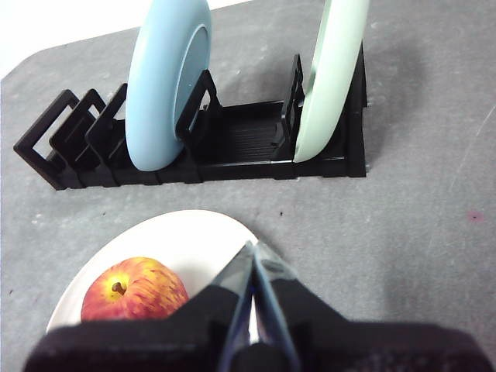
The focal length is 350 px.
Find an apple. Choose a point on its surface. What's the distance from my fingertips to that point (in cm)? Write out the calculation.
Where the fingertips would meet: at (253, 252), depth ~ 13.4 cm
Apple: at (132, 291), depth ~ 24.3 cm
Ahead = object depth - fingertip depth = 24.3 - 13.4 = 10.9 cm
Right of the fingertips ~ -8.4 cm
Down from the fingertips ~ 4.8 cm
Distance = sqrt(ahead**2 + right**2 + down**2) = sqrt(10.9**2 + (-8.4)**2 + 4.8**2) = 14.6 cm
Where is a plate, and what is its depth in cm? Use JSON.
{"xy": [198, 240], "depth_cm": 33.2}
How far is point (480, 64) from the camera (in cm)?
38.5
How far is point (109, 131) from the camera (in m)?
0.422
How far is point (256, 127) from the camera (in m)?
0.427
